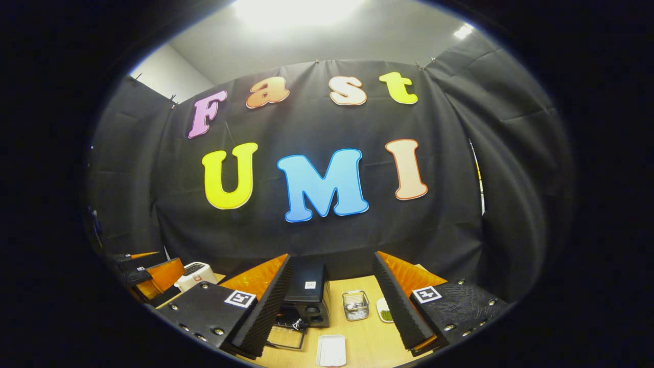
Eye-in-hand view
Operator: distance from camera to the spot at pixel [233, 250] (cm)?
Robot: 61.7 cm
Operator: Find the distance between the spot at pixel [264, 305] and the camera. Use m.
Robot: 0.062 m
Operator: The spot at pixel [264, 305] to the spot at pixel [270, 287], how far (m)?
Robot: 0.019 m
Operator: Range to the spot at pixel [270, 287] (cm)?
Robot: 8.1 cm
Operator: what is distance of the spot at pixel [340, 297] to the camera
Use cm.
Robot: 50.5 cm
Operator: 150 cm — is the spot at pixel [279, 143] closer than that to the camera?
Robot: yes
